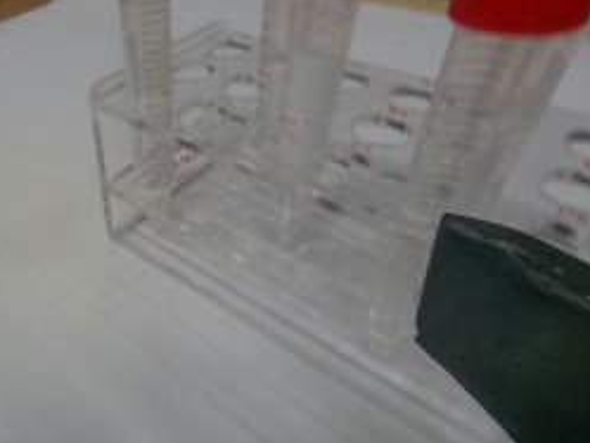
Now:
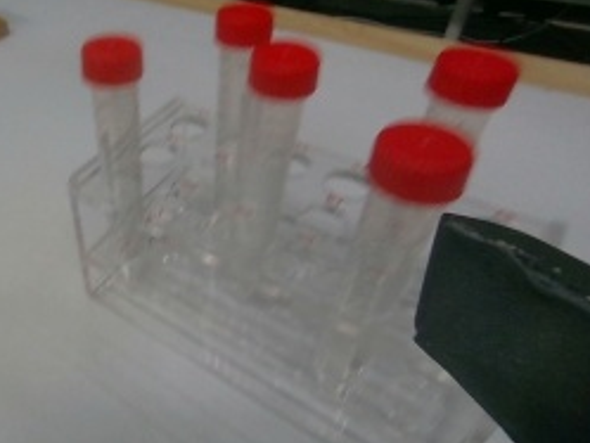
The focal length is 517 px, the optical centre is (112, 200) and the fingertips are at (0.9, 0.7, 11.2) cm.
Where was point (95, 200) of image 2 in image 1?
[119, 112]
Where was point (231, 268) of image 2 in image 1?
[272, 192]
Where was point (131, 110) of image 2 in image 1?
[162, 14]
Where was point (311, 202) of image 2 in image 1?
[370, 117]
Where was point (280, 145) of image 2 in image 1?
[337, 29]
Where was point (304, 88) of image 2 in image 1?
out of view
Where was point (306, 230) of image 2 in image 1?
[363, 143]
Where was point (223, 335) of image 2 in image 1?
[259, 275]
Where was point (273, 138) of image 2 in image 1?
[328, 16]
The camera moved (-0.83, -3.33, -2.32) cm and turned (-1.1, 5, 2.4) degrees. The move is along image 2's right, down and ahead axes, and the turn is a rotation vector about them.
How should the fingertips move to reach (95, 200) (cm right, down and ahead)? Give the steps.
In image 1: (119, 112)
Lens distortion: small
With the camera's turn undone = (119, 112) rotated by (1.1, -5, -2.4) degrees = (70, 102)
Parallax in y = 102 − 200 = -98 px
Pixels from centre = 102 − 200 = -98 px
Depth = (focal length × move down − pixels from centre × move ahead) / parallax = (517 × (-3.33) − (-98) × (-2.32)) / (-98) = (-1721.61 − 227.36) / (-98) = -1948.97 / (-98) = 19.9 cm
Right of the camera = (x − centre x) × depth / focal length = (95 − 112) × 19.9 / 517 = -0.7 cm
Down from the camera = (y − centre y) × depth / focal length = (200 − 200) × 19.9 / 517 = 0.0 cm
Offset = (right, down, depth) − fingertips = (-0.7, 0.0, 19.9) − (0.9, 0.7, 11.2) = (-1.6, -0.7, 8.7) cm
Between the fingers? no
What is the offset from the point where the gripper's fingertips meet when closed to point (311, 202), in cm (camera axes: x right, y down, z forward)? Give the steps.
In image 1: (370, 117)
Lens distortion: small
With the camera's turn undone = (370, 117) rotated by (1.1, -5, -2.4) degrees = (313, 101)
Parallax in y = 101 − 202 = -101 px
Pixels from centre = 101 − 200 = -99 px
Depth = (focal length × move down − pixels from centre × move ahead) / parallax = (517 × (-3.33) − (-99) × (-2.32)) / (-101) = (-1721.61 − 229.68) / (-101) = -1951.29 / (-101) = 19.3 cm
Right of the camera = (x − centre x) × depth / focal length = (311 − 112) × 19.3 / 517 = 7.4 cm
Down from the camera = (y − centre y) × depth / focal length = (202 − 200) × 19.3 / 517 = 0.1 cm
Offset = (right, down, depth) − fingertips = (7.4, 0.1, 19.3) − (0.9, 0.7, 11.2) = (6.5, -0.6, 8.1) cm
Between the fingers? no
